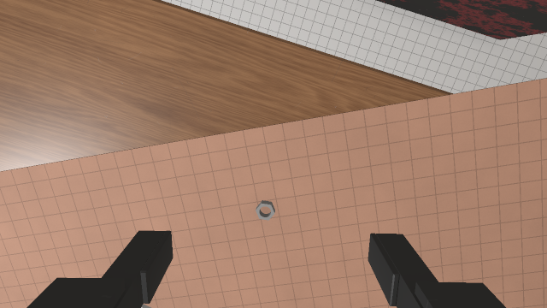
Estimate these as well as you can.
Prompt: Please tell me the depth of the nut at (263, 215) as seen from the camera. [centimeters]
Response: 27.1

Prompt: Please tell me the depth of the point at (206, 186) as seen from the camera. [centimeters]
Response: 27.2

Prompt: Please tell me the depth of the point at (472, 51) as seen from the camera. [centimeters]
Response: 103.6

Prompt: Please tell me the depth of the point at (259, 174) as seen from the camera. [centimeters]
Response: 26.7

